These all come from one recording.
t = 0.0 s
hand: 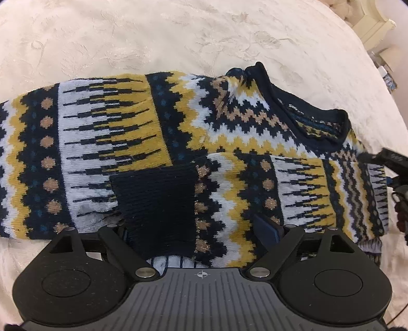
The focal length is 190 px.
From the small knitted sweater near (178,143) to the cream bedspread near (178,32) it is 17 cm.
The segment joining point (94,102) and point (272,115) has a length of 18 cm.
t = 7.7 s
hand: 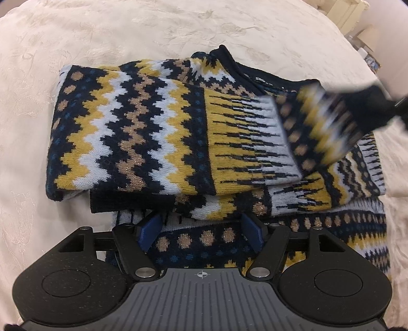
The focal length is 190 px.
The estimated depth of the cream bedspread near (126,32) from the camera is 21 cm.
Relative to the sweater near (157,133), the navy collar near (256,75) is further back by 10 cm.
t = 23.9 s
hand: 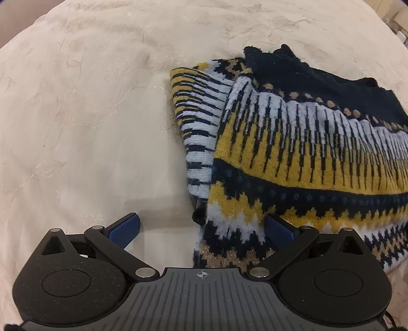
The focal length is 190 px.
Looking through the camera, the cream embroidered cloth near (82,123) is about 15 cm away.
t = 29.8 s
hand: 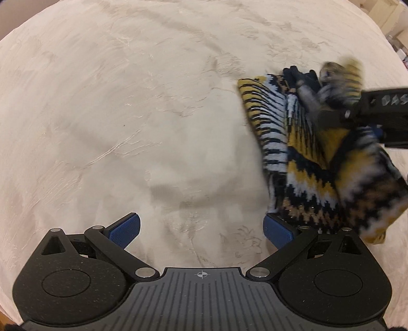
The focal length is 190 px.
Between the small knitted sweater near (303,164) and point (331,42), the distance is 43 cm.
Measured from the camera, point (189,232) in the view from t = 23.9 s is 12 cm away.
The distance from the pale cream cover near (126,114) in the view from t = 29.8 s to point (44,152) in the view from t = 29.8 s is 12 cm.
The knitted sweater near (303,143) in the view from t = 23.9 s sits 15 cm from the camera.
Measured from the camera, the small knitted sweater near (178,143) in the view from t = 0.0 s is 15 cm away.
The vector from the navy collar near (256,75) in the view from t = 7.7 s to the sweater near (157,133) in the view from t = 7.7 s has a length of 18 cm.
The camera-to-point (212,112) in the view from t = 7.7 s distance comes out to 17 cm.
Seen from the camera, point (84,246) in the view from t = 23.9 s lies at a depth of 8 cm.
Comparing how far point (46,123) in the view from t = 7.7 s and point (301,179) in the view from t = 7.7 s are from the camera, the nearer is point (46,123) in the view from t = 7.7 s.
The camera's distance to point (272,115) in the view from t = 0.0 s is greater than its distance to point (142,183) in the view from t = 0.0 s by 9 cm.
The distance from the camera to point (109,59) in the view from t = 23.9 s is 18 cm.
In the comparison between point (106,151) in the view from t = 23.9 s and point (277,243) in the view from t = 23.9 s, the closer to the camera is point (277,243) in the view from t = 23.9 s.
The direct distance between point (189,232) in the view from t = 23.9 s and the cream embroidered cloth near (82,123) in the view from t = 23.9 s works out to 13 cm.
